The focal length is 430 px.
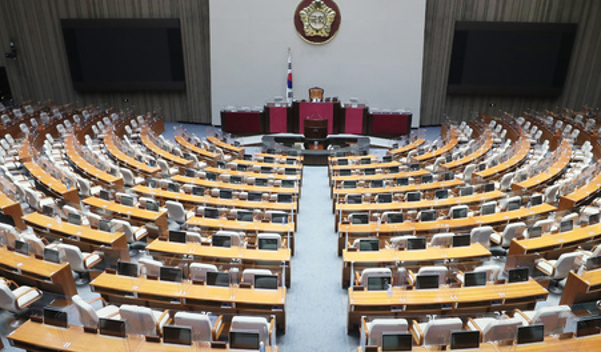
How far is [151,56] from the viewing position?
22826mm

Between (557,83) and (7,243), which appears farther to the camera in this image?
(557,83)

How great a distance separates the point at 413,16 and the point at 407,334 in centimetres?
1913

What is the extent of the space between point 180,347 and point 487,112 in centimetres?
2147

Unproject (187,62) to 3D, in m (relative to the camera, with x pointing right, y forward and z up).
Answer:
(-5.85, 23.13, 5.90)

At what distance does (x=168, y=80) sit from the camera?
76.2ft

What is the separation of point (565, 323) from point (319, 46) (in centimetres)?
1865

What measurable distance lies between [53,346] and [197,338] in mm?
1891

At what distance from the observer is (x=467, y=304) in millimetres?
6893

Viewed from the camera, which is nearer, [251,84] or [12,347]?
[12,347]

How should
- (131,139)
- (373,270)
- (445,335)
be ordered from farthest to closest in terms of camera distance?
(131,139) > (373,270) > (445,335)

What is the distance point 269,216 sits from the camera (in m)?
10.3

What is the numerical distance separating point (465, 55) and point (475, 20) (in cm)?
168

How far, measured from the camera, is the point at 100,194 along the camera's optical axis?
11313mm

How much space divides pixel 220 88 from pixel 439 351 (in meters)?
19.6

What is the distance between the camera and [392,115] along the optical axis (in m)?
20.7

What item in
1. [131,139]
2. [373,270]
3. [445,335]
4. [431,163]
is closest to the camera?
[445,335]

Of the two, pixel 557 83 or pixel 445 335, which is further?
pixel 557 83

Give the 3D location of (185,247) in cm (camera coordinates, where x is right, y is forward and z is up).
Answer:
(-225, 866, -141)

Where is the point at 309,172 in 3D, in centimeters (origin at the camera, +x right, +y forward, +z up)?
(37, 1637, 12)

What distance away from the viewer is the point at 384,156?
17.2 meters

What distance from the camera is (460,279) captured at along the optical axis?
279 inches

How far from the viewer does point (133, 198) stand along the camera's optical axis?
11.0 metres
